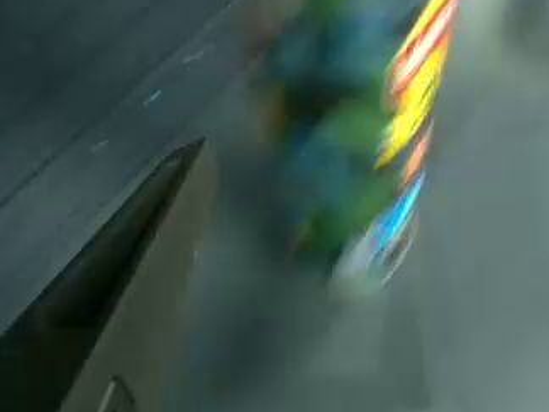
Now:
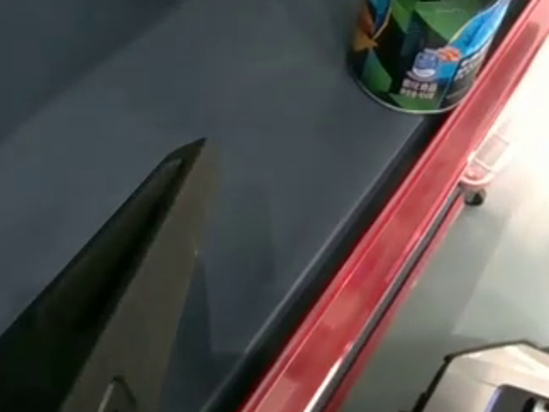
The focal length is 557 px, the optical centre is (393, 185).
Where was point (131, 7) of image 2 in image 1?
[265, 377]
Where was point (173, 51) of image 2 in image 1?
out of view
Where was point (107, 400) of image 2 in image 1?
on the gripper
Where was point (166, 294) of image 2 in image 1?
on the gripper
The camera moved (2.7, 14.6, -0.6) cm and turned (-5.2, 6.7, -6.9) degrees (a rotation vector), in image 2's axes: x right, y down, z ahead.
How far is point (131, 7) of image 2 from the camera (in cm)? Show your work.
Same point in image 1: (265, 377)
Lens distortion: small
Corrected for the turn = (265, 377) rotated by (5.2, -6.7, 6.9) degrees = (179, 307)
Parallax in y = 307 - 7 = 300 px
Pixels from centre = 307 - 185 = 122 px
Depth = (focal length * move down - pixels from centre * move ahead) / parallax = (557 * 14.6 - 122 * (-0.6)) / 300 = (8132.2 - (-73.2)) / 300 = 8205.4 / 300 = 27.4 cm
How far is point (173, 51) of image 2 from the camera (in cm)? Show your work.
Same point in image 1: out of view, so can't triangulate
Depth by eye ≈ 26.3 cm
